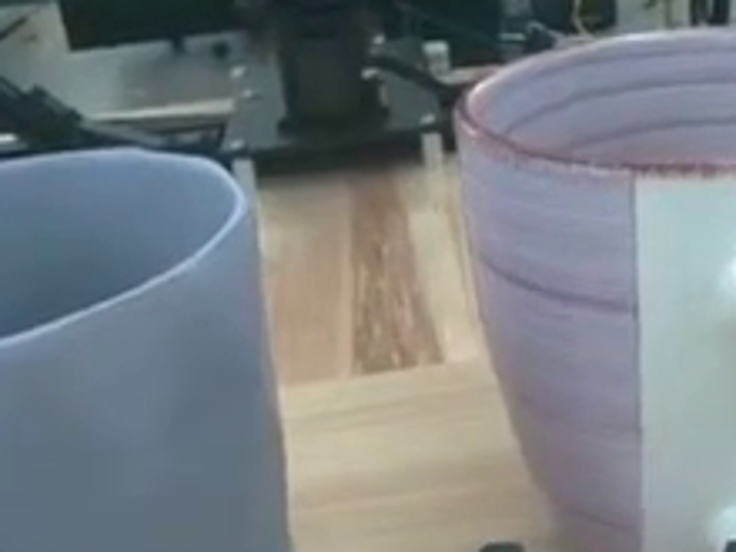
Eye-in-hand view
How distant is the white-handled mug @ 690,336 from the surface at 45,536? (in centimeters)
10.6cm.
If I'm looking through this camera, how far away is the surface at 607,272? (in centimeters)
17.7cm.
Which is farther from the spot the photo was taken from, the surface at 112,259 or the white-handled mug @ 690,336?
The surface at 112,259.
From the camera, how far is the surface at 573,359? (in centimeters)
19.0cm.
What distance is the surface at 299,31 from the camera at? (in centimeters)
63.0cm.
camera to the surface at 550,272 distance pls
(in centimeters)
18.5cm.
